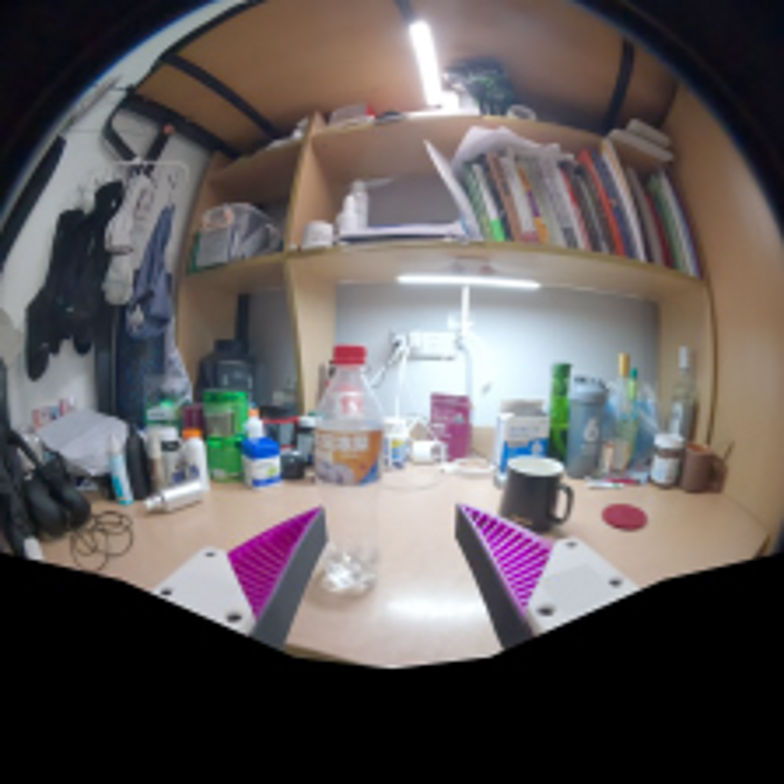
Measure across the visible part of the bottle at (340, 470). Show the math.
Physical size ≈ 5.6 cm
Edge pixels: (316, 470), (379, 470)
Size in pixels = 379 - 316 = 63 px
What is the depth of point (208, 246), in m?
0.614
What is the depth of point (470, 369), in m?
0.894
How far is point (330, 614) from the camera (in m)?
0.228
